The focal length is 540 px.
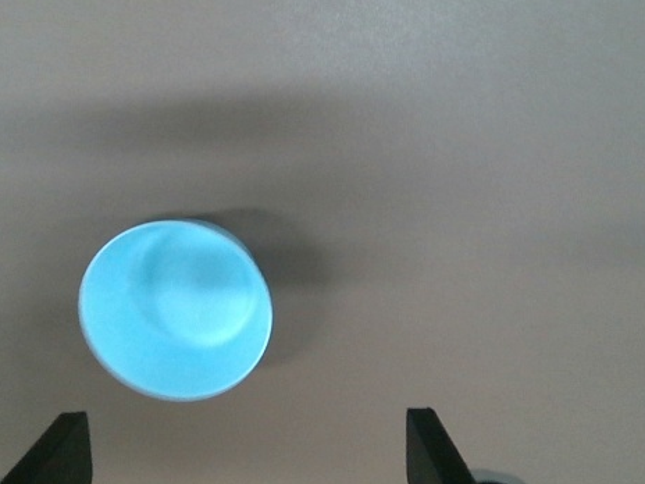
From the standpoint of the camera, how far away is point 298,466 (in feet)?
1.29

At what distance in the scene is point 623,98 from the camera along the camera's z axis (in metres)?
0.32

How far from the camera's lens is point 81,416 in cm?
14.2

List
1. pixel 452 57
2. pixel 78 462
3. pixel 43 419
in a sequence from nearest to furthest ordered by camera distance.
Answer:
1. pixel 78 462
2. pixel 452 57
3. pixel 43 419

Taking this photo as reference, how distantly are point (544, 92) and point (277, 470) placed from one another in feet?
1.02

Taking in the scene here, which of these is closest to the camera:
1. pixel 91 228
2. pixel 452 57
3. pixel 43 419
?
pixel 452 57

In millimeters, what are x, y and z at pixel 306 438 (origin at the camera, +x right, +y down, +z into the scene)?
(-12, 140, 388)

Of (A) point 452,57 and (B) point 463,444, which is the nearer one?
(A) point 452,57

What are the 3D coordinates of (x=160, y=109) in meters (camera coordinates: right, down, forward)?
(-0.098, -0.081, 0.318)

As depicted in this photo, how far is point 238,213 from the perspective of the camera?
341 mm

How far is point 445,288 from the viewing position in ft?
1.17

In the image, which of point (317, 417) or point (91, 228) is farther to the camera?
point (317, 417)

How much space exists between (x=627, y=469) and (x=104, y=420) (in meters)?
0.38

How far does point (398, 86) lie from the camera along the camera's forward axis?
31.7cm

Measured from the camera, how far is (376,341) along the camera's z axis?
0.37 meters

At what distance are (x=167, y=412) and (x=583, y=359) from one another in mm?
287

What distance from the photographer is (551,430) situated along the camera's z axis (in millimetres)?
390

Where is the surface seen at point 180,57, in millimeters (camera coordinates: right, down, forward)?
(-84, -109, 309)

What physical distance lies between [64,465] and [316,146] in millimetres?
236

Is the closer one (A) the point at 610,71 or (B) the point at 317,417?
(A) the point at 610,71

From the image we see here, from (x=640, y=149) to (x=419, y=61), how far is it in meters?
0.14

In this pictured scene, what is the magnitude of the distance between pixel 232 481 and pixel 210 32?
31.2 cm

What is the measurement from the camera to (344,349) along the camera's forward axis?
14.52 inches
